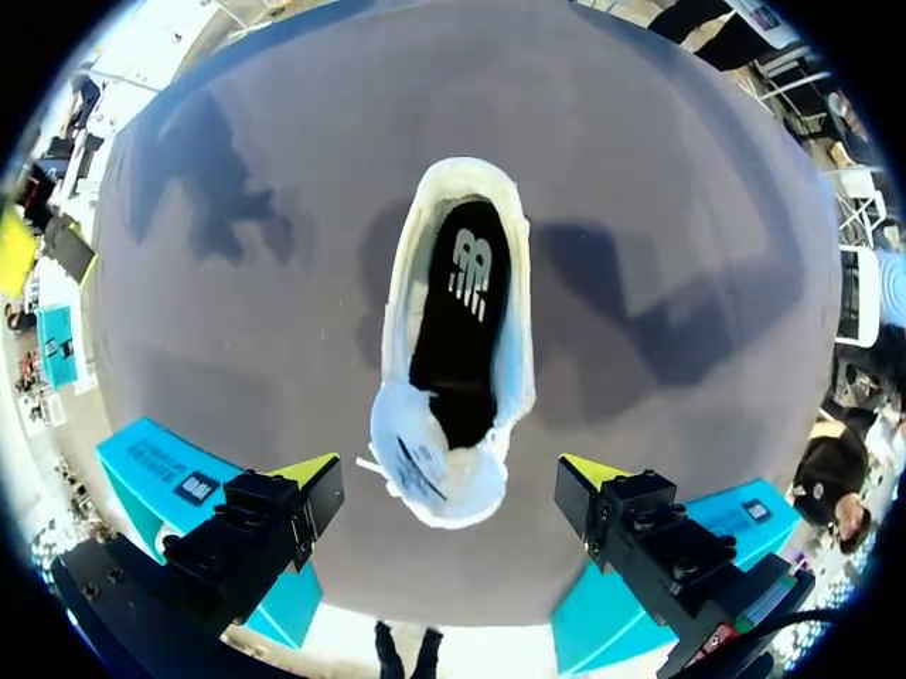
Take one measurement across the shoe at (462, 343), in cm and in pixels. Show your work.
True size ≈ 7.7 cm
Edge pixels: (382, 333), (531, 353)
Size in the image = √((531 - 382)² + (353 - 333)²) = 150 px
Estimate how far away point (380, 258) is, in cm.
23.8
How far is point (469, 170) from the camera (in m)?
0.116
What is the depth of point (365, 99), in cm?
20.3
